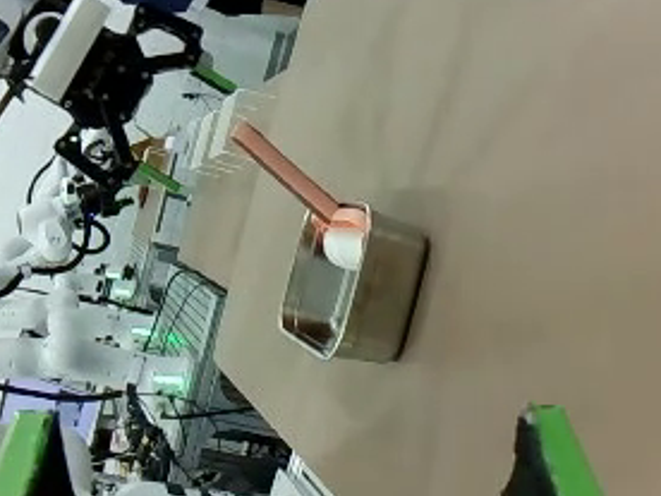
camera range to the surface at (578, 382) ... 45.5 cm
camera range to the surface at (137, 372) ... 223.3 cm
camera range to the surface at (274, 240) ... 111.9 cm
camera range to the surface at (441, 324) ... 62.3 cm
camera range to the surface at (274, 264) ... 108.7 cm
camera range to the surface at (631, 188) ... 45.2 cm
